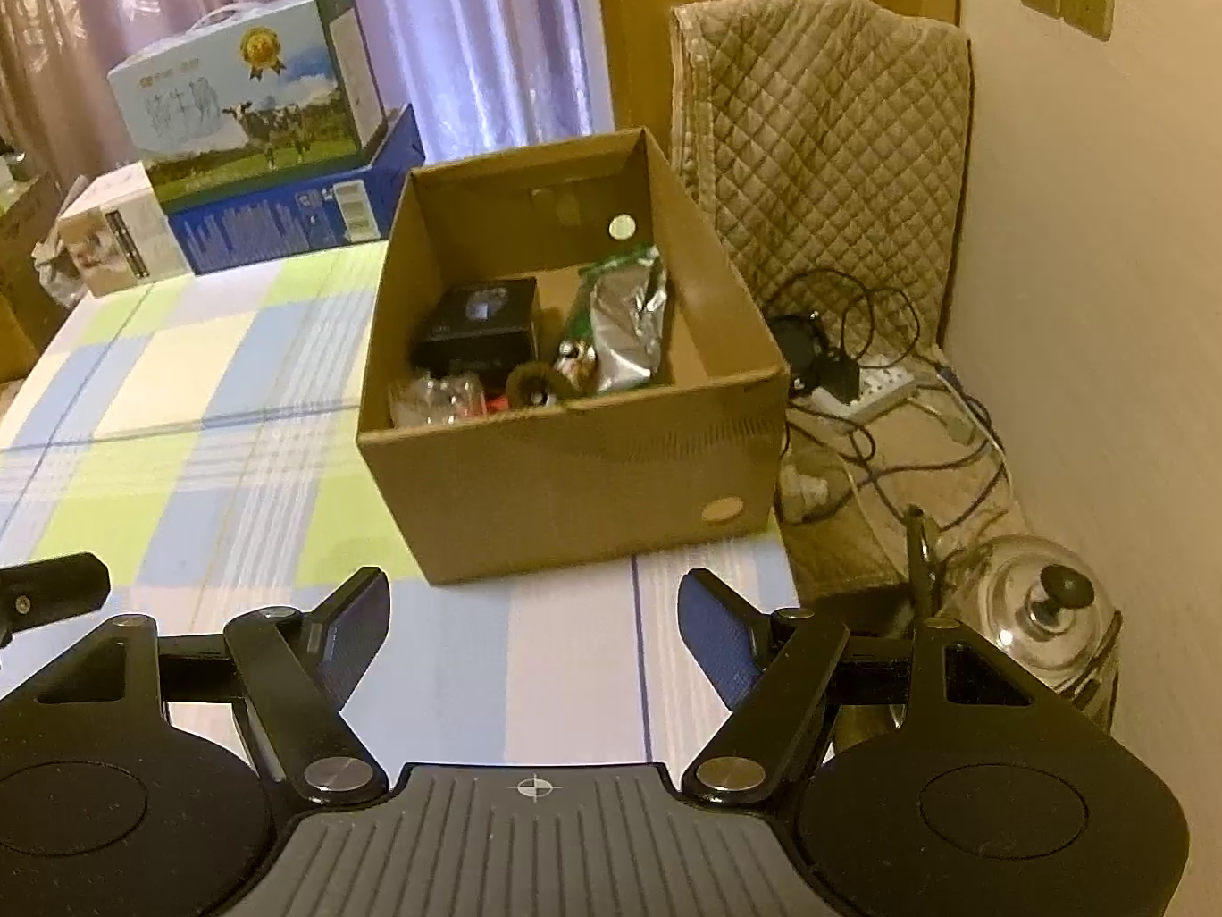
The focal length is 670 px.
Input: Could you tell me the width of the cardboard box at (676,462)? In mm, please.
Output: 220 mm
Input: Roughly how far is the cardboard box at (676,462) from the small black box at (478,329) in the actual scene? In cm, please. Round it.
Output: 18 cm
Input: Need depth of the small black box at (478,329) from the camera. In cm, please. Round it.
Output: 45 cm
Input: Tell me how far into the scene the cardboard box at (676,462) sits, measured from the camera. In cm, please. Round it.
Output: 34 cm
